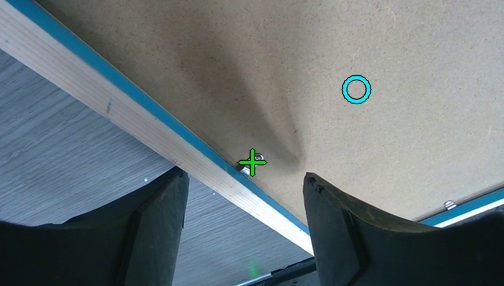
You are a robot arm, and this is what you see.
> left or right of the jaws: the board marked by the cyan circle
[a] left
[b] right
b
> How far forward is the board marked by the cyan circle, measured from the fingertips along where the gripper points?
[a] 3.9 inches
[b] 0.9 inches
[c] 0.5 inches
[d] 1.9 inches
b
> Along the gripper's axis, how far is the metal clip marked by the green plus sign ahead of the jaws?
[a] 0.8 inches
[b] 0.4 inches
b
